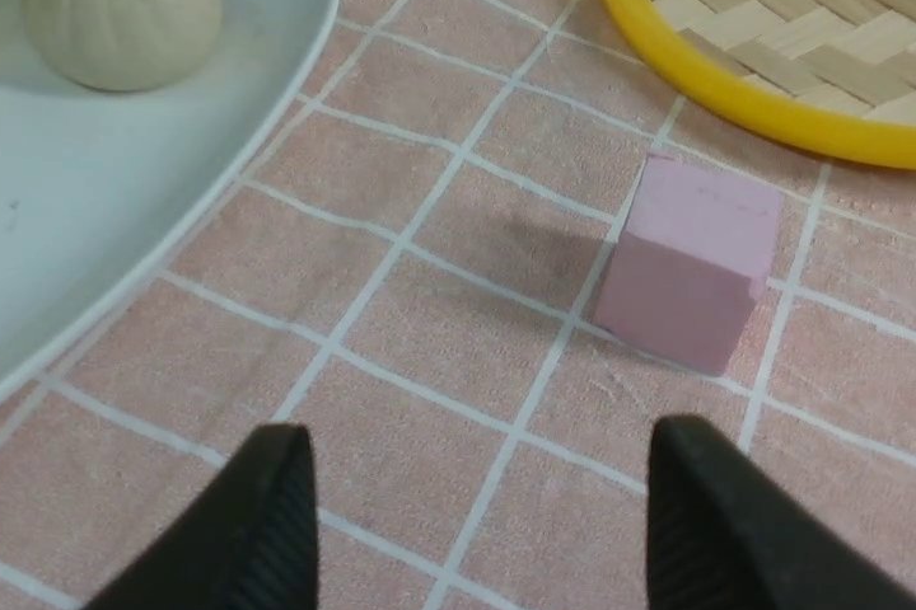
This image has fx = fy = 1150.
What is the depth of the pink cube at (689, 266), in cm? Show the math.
Actual span ≈ 4.8 cm
Edges: (660, 356), (721, 173)
Span in pixels = √((721 − 660)² + (356 − 173)²) = 193 px
Depth = focal length × actual span / span in pixels = 1150 × 4.8 / 193 = 28.6 cm
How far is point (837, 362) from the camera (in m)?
0.294
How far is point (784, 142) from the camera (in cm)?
35.6
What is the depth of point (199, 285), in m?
0.283
